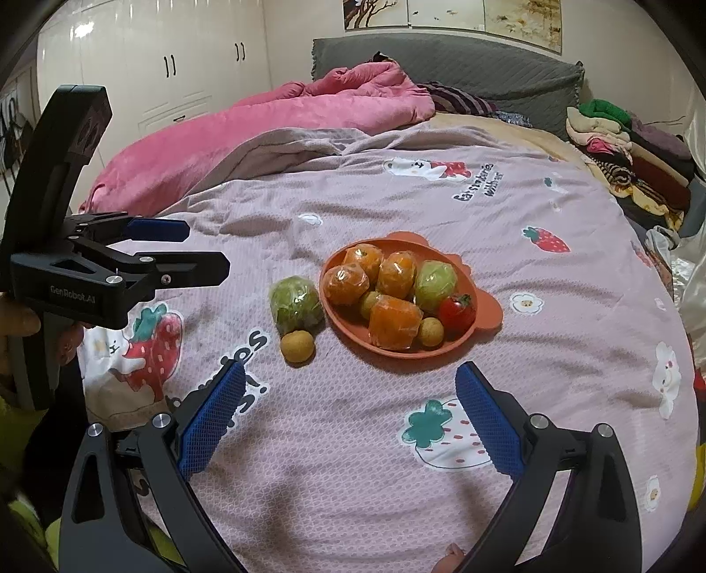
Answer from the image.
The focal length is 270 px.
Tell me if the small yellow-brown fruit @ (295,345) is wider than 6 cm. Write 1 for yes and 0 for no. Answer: 0
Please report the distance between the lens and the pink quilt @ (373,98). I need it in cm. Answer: I'd estimate 70.4 cm.
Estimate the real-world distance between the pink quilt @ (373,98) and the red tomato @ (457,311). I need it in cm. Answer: My estimate is 81.1 cm.
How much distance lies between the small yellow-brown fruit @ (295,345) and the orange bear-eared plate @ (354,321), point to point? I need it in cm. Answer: They're about 5.6 cm apart.
